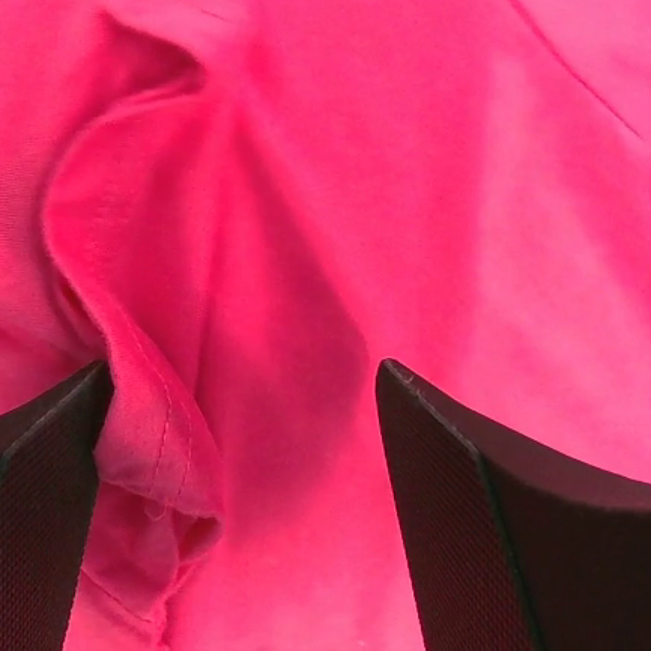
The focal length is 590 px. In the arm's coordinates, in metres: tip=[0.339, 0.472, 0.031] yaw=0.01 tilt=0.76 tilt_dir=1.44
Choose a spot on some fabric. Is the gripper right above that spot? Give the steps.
Fabric: pixel (244, 166)
Going straight down, the gripper lands at: (241, 366)
Error right in the picture: about 0.001 m
Error up in the picture: about 0.052 m
Picture right, in the arm's axes = (cos(yaw), sin(yaw)) = (cos(0.01), sin(0.01)) = (1.000, 0.010)
Picture up, in the arm's axes = (-sin(yaw), cos(yaw)) = (-0.010, 1.000)
Move = error right * picture right + error up * picture up = 0.001 * (1.000, 0.010) + 0.052 * (-0.010, 1.000) = (0.000, 0.052) m
Target = tip + move = (0.339, 0.472) + (0.000, 0.052) = (0.339, 0.524) m
Distance to move = sqrt(0.000^2 + 0.052^2) = 0.052 m
Lined up (within 0.02 m)? 0.052 >= 0.02, so no
